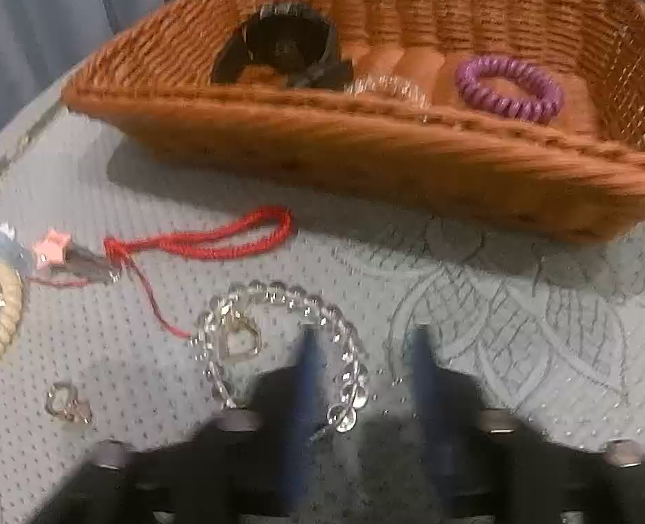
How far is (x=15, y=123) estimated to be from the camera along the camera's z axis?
0.35m

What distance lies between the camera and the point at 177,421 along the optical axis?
0.13m

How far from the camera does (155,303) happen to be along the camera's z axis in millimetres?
161

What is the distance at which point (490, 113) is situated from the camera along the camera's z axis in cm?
17.4

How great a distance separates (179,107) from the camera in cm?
13.4

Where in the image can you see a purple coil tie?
(508, 89)

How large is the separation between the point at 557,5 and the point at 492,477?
25.8 centimetres

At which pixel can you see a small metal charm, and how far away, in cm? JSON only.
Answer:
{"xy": [65, 405], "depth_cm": 13.7}

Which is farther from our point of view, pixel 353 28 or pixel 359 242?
pixel 353 28

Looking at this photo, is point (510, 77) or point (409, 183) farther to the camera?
point (510, 77)

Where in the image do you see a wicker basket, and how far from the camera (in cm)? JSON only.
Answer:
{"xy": [439, 155], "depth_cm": 10.7}

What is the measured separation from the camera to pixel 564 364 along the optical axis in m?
0.12

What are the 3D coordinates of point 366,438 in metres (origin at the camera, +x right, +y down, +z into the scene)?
(0.012, 0.052, 0.118)

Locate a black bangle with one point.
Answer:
(276, 48)

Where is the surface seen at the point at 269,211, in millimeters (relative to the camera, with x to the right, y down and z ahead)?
(-22, -21, 173)

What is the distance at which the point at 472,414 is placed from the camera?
0.271ft

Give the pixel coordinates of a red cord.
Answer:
[204,242]

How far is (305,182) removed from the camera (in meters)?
0.18

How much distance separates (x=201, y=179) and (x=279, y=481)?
16.5 cm

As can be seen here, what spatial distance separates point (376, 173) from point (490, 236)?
0.05 m

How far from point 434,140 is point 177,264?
117mm

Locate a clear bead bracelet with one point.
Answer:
[287, 342]

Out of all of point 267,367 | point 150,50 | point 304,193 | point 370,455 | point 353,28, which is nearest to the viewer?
point 370,455
